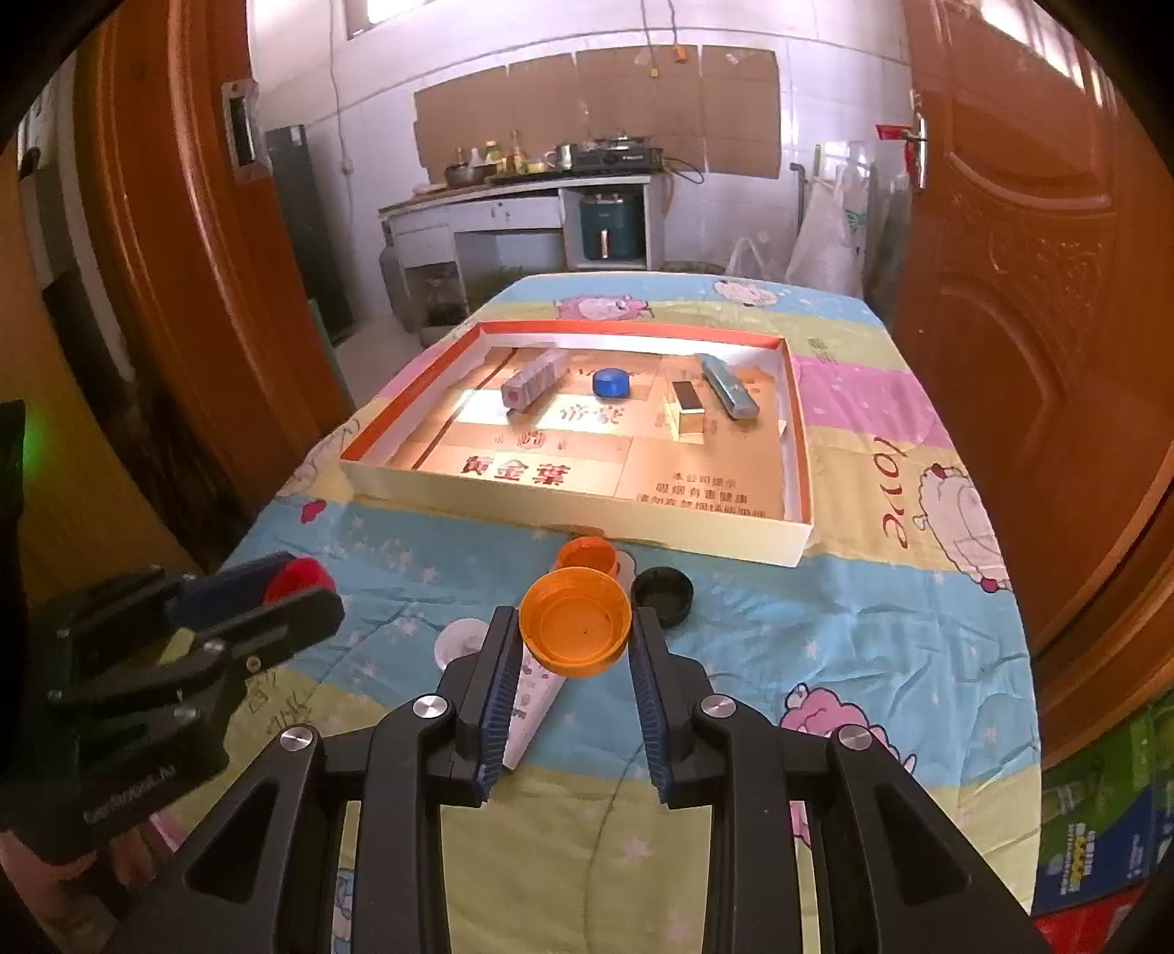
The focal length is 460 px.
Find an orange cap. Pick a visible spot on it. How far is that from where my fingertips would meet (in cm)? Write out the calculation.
Where the fingertips would meet: pixel (582, 628), depth: about 12.9 cm
Orange cap: pixel (577, 614), depth: about 12.3 cm
Ahead = object depth - fingertip depth = 12.3 - 12.9 = -0.6 cm
Right of the fingertips: about -0.2 cm
Down from the fingertips: about -0.6 cm
Straight-line distance = sqrt(ahead^2 + right^2 + down^2) = sqrt((-0.6)^2 + (-0.2)^2 + (-0.6)^2) = 0.9 cm
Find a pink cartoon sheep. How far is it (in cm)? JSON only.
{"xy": [813, 710], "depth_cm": 16.6}
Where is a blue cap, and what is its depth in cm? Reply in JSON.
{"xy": [609, 382], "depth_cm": 34.7}
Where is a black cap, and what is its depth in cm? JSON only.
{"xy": [662, 588], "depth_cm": 21.4}
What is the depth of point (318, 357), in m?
0.344
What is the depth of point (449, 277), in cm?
186.5
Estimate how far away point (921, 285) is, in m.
0.677
